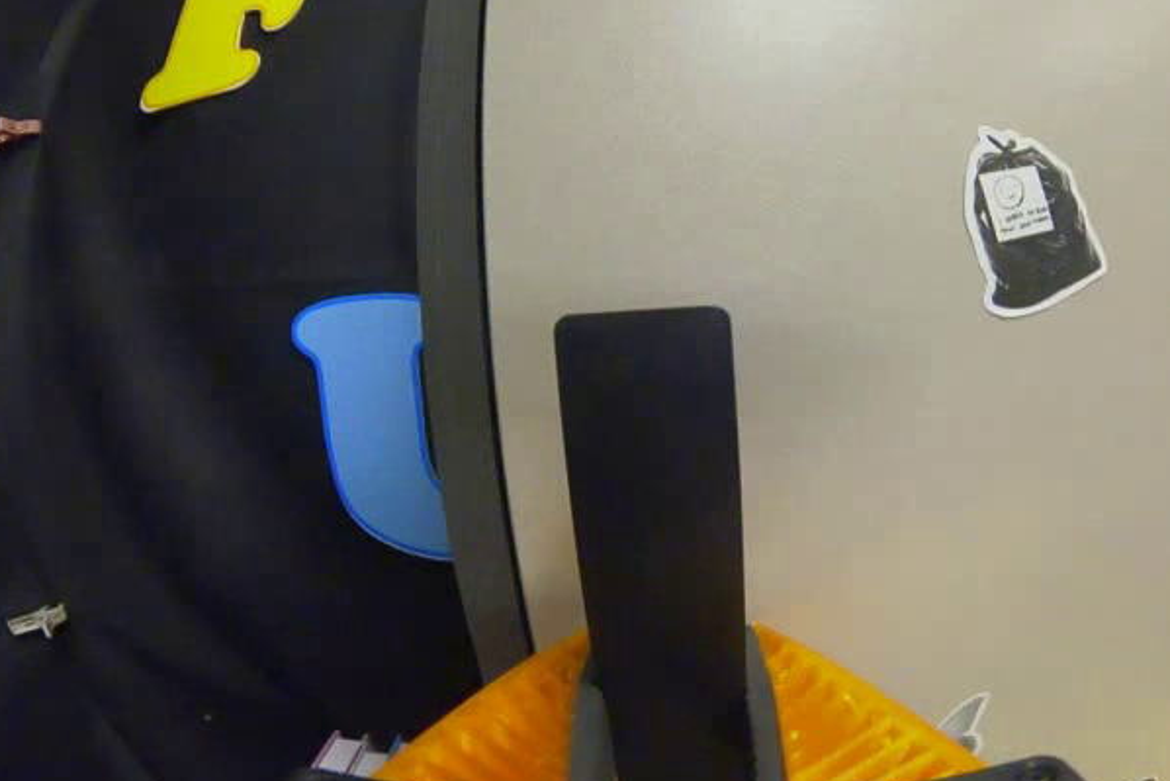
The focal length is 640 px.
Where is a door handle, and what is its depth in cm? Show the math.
Location: (648, 554)
Edge pixels: (584, 574), (742, 562)
Size in the image = √((742 − 584)² + (574 − 562)²) = 158 px
True size ≈ 2.7 cm
Distance from the camera = focal length × true size ÷ size in the image = 640 × 2.7 ÷ 158 = 10.9 cm
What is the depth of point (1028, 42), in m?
0.131
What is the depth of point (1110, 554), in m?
0.146
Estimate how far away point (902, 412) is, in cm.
13.8
